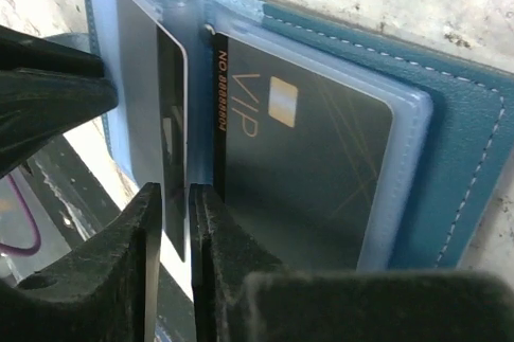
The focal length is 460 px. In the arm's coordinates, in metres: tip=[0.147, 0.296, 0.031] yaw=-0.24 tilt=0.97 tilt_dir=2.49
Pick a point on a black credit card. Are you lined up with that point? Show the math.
Black credit card: at (302, 130)
Going straight down, the gripper lands at: (184, 187)
Offset right in the picture ≈ 0.039 m
Offset up in the picture ≈ 0.037 m
Picture right, in the arm's axes = (cos(yaw), sin(yaw)) = (cos(-0.24), sin(-0.24)) = (0.971, -0.238)
Picture up, in the arm's axes = (-sin(yaw), cos(yaw)) = (0.238, 0.971)
Move = offset right × picture right + offset up × picture up = 0.039 × (0.971, -0.238) + 0.037 × (0.238, 0.971) = (0.047, 0.027) m
New position = tip + move = (0.147, 0.296) + (0.047, 0.027) = (0.194, 0.323) m
Distance to move = √(0.047² + 0.027²) = 0.054 m
Lined up (within 0.02 m)? 0.054 ≥ 0.02, so no
